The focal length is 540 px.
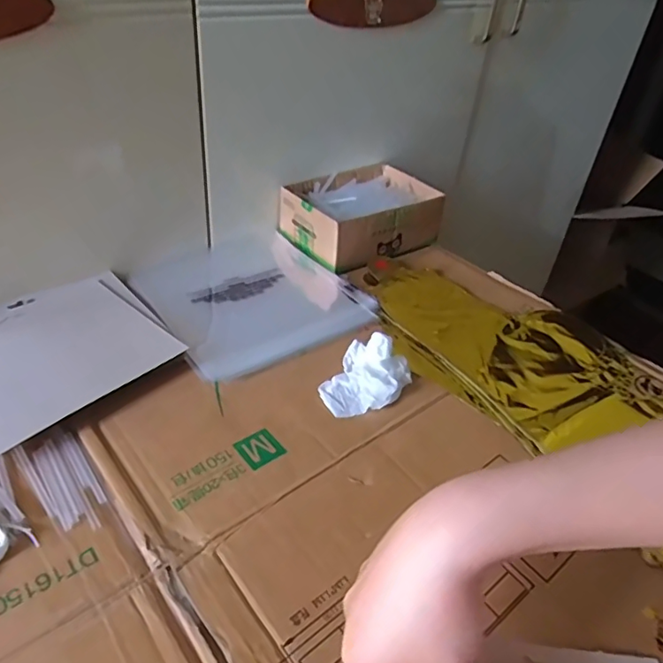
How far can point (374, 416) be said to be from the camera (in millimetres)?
490

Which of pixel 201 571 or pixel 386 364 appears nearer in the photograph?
pixel 201 571

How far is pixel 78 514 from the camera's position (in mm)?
394

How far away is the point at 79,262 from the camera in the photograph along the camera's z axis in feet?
2.073

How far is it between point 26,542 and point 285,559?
177mm

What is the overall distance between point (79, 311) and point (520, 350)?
457mm

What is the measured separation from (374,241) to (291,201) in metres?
0.120

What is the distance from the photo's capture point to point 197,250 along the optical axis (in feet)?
2.278

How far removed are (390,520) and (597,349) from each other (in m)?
0.342

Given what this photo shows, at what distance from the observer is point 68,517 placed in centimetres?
39.1

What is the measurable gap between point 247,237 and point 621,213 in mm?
1112

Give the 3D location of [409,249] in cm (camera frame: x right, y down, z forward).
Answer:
(10.9, -11.4, 76.1)

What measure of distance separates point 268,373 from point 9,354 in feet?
0.772

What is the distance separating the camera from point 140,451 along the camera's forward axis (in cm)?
44.2

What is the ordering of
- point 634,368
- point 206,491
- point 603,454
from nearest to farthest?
point 603,454
point 206,491
point 634,368

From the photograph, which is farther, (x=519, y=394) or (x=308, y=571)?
(x=519, y=394)

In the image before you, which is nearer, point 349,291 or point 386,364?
point 386,364

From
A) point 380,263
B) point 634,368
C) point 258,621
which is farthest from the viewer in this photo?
point 380,263

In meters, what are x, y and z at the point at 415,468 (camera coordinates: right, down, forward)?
(0.069, 0.112, 0.448)

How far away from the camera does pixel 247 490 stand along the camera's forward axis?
0.418 meters

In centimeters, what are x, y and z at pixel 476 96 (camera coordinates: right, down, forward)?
(23.4, -37.8, 87.8)

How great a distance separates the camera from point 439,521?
0.224 m

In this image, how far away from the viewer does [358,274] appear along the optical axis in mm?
681
